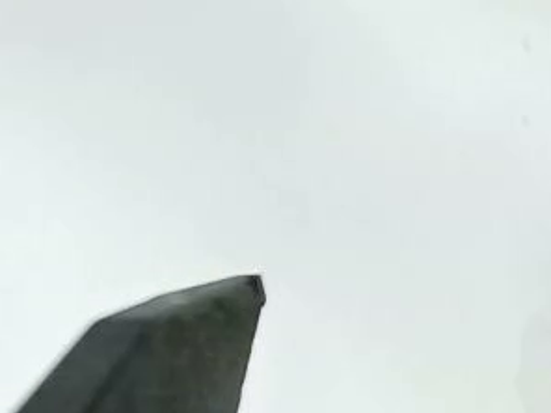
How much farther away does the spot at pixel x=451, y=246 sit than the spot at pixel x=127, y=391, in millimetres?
111mm
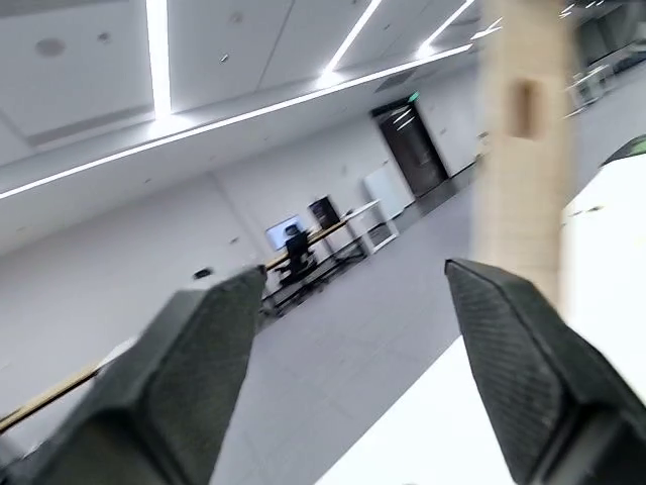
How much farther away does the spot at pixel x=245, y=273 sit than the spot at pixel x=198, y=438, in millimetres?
23mm
